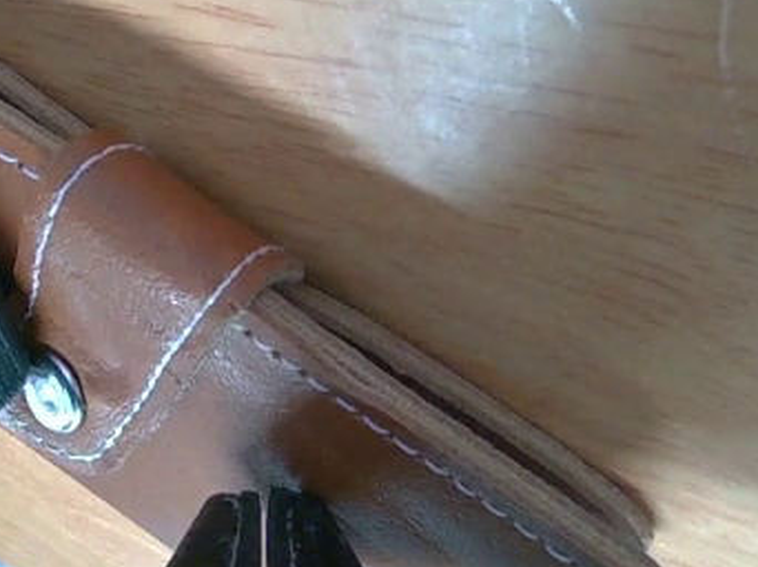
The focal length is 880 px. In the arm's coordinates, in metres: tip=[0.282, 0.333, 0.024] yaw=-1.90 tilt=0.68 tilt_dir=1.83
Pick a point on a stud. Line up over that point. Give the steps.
Stud: pixel (56, 397)
Going straight down, the gripper lands at: (274, 525)
Gap right in the image ≈ -0.027 m
Gap up in the image ≈ 0.009 m
Image right, in the arm's axes = (cos(yaw), sin(yaw)) = (cos(-1.90), sin(-1.90)) = (-0.323, -0.946)
Image up, in the arm's axes = (-sin(yaw), cos(yaw)) = (0.946, -0.323)
Move = gap right × image right + gap up × image up = -0.027 × (-0.323, -0.946) + 0.009 × (0.946, -0.323) = (0.017, 0.023) m
Goal = tip + move = (0.282, 0.333) + (0.017, 0.023) = (0.299, 0.356) m
Length of the move = √(0.017² + 0.023²) = 0.029 m
Lined up before the move (within 0.02 m)? 0.029 ≥ 0.02, so no
